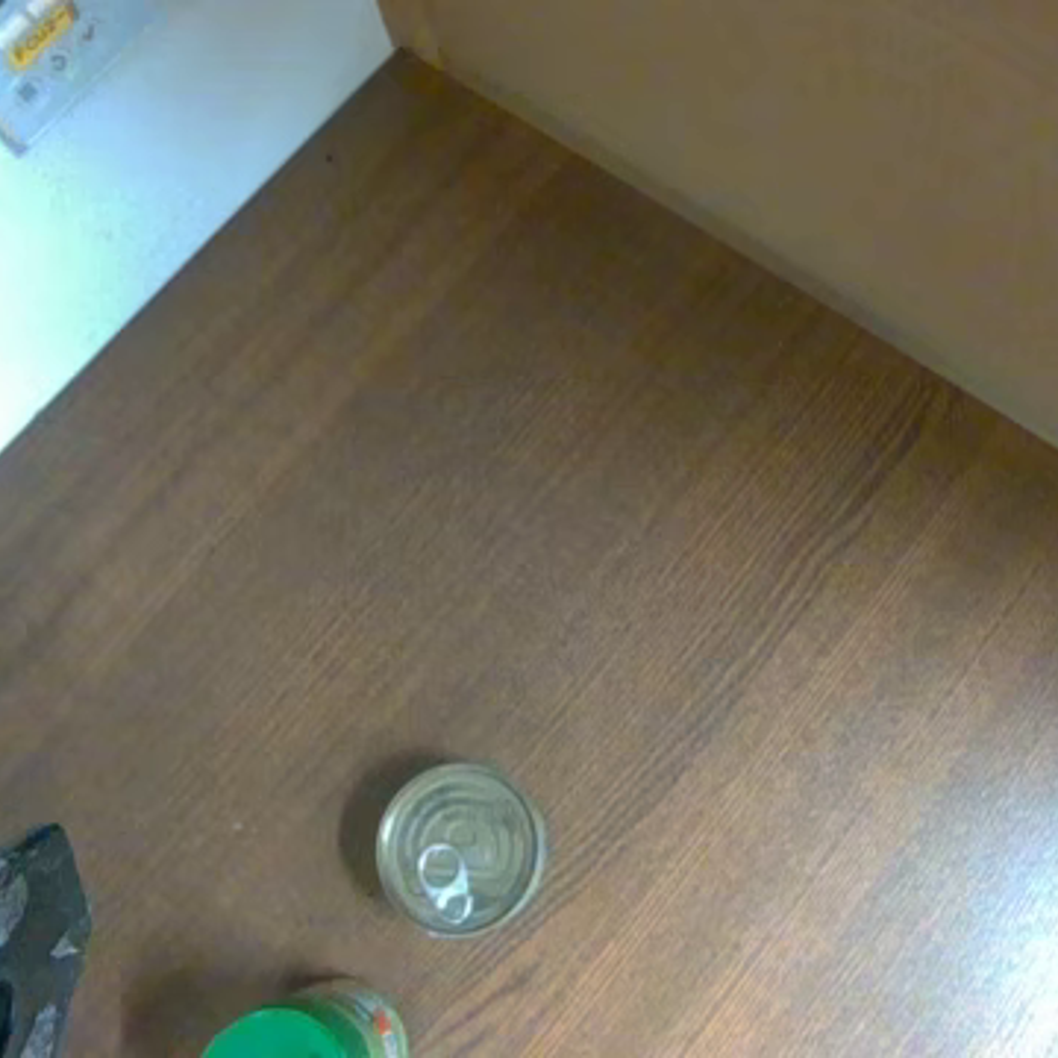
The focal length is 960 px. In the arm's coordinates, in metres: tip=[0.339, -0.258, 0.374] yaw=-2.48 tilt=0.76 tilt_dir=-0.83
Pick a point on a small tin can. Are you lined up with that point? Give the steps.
Small tin can: pixel (462, 850)
Where the gripper would land if lowered vertically: (646, 857)
Gap right in the image ≈ -0.083 m
Gap up in the image ≈ 0.003 m
Image right, in the arm's axes = (cos(yaw), sin(yaw)) = (cos(-2.48), sin(-2.48)) = (-0.789, -0.614)
Image up, in the arm's axes = (-sin(yaw), cos(yaw)) = (0.614, -0.789)
Move = gap right × image right + gap up × image up = -0.083 × (-0.789, -0.614) + 0.003 × (0.614, -0.789) = (0.067, 0.049) m
Goal = tip + move = (0.339, -0.258) + (0.067, 0.049) = (0.406, -0.209) m
Distance to move = √(0.067² + 0.049²) = 0.083 m
Lined up (within 0.02 m)? 0.083 ≥ 0.02, so no
